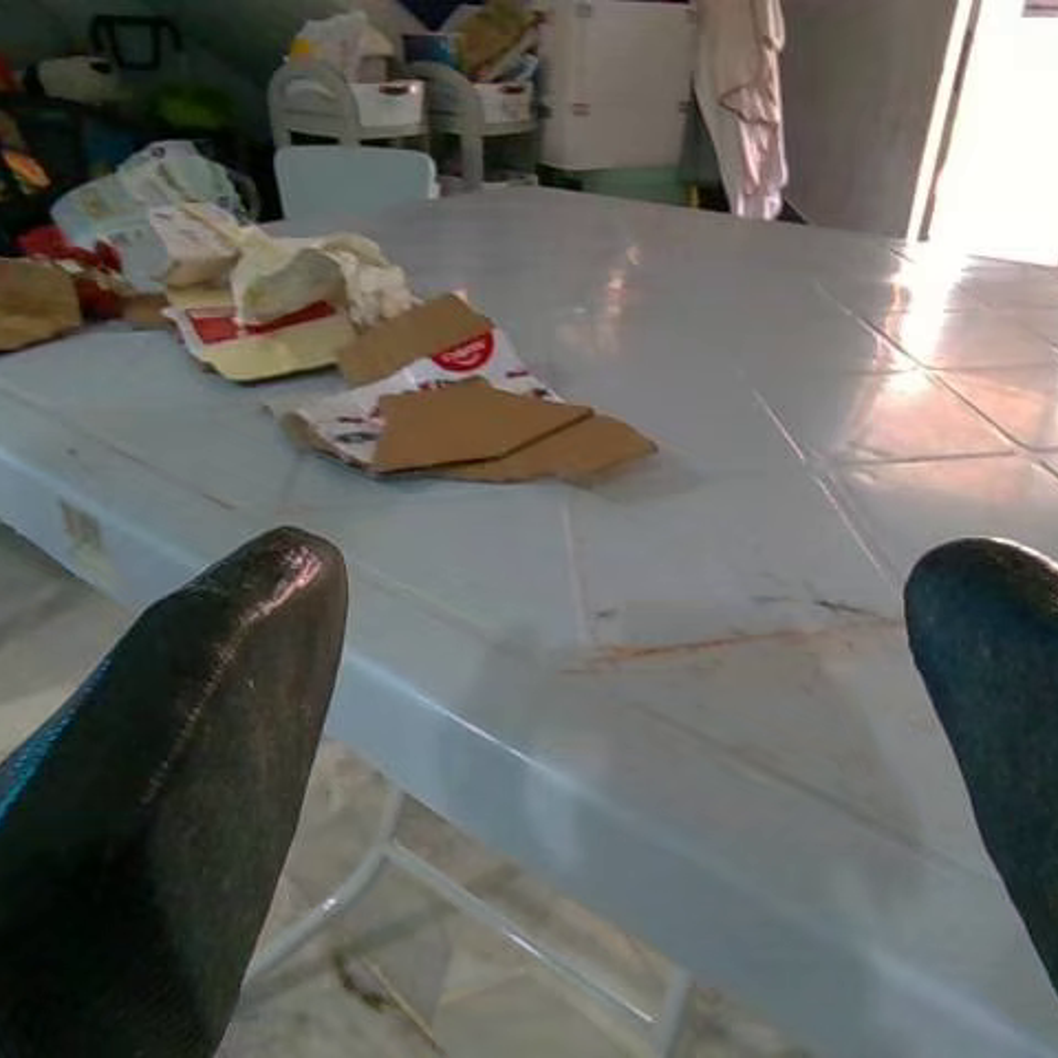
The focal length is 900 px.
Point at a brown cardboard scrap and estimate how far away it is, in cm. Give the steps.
Location: (470, 419)
Endpoints: (384, 432), (581, 407)
Apparent size = sqrt((581 - 384)^2 + (432 - 407)^2) = 199 px
Actual size: about 8.2 cm
Depth = focal length * actual size / apparent size = 900 * 8.2 / 199 = 37.1 cm
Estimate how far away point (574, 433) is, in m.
0.364
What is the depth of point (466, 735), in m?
0.230
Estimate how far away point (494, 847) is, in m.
0.232
